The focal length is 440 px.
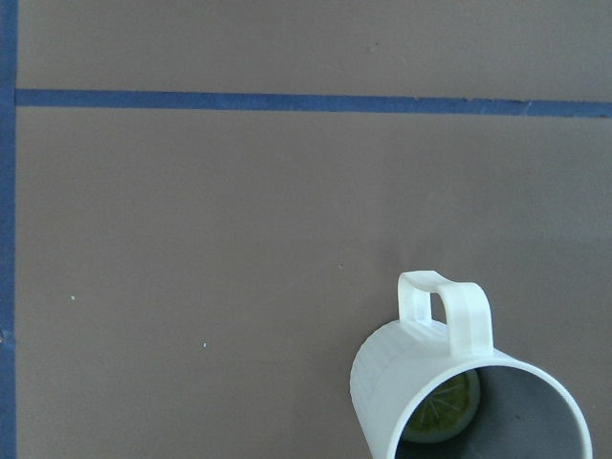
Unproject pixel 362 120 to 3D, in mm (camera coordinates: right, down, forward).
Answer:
(34, -66, 265)

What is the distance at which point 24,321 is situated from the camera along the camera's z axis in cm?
25.0

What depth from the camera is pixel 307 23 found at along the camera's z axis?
26.3 cm

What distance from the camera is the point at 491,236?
0.271 m

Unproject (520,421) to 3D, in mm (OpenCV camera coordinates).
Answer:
(107, 95, 222)

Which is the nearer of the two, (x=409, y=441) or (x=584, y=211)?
(x=409, y=441)

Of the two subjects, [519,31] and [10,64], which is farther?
[519,31]

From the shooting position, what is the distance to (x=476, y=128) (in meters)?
0.271

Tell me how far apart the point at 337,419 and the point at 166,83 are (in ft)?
0.721

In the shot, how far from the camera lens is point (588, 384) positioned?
27.6cm

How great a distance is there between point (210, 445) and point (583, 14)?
0.347 m

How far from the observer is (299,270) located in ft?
0.860

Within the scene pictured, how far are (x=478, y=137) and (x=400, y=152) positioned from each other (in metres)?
0.050

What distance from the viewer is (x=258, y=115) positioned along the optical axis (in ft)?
0.854

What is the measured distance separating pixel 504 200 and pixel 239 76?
0.176 meters

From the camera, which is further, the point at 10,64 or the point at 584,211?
the point at 584,211

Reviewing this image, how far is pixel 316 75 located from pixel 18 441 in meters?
0.271

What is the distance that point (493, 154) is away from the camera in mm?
271

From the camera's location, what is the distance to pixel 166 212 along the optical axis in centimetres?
25.6

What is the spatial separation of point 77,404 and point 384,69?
26.4 cm

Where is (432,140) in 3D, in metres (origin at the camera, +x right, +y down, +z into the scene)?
(0.076, -0.056, 0.268)
